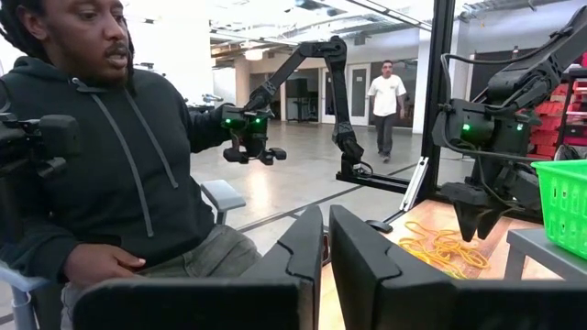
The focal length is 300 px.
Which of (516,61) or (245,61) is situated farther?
(245,61)

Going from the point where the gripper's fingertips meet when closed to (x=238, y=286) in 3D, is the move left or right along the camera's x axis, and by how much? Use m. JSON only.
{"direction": "left", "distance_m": 0.017}

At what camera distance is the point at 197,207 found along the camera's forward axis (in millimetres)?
636

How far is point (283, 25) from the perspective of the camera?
4942mm

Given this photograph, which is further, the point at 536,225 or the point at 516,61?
the point at 536,225

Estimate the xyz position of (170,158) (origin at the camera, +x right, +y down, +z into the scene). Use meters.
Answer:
(-0.240, -0.016, 0.570)

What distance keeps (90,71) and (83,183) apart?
191 mm

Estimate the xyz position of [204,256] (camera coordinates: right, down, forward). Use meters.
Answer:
(-0.186, 0.184, 0.608)

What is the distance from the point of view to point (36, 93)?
459 millimetres

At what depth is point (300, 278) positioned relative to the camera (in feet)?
0.187

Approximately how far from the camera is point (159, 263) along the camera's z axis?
0.555 metres

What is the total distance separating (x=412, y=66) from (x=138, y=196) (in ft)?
16.959

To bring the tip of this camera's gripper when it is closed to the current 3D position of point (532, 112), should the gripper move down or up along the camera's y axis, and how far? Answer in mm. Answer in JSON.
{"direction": "up", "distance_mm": 102}

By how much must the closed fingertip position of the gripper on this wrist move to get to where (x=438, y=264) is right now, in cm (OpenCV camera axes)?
(21.7, 13.7, 35.8)

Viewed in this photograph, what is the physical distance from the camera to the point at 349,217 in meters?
0.091

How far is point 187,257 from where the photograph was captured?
0.594 m

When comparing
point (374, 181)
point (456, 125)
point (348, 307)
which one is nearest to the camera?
point (348, 307)

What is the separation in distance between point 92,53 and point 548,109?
8.901 ft

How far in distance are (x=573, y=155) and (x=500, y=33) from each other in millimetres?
3407

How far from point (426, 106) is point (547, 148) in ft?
6.882

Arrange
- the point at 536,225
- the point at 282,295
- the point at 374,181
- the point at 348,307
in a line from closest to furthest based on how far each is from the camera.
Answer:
the point at 282,295
the point at 348,307
the point at 536,225
the point at 374,181

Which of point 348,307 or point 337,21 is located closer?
point 348,307

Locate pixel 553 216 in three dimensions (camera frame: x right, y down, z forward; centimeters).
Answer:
(20.0, 3.9, 22.8)

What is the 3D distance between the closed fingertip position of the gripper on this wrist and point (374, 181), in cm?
81.0

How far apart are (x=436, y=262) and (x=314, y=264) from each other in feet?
1.588

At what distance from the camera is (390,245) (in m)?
0.072

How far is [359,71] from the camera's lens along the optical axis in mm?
5064
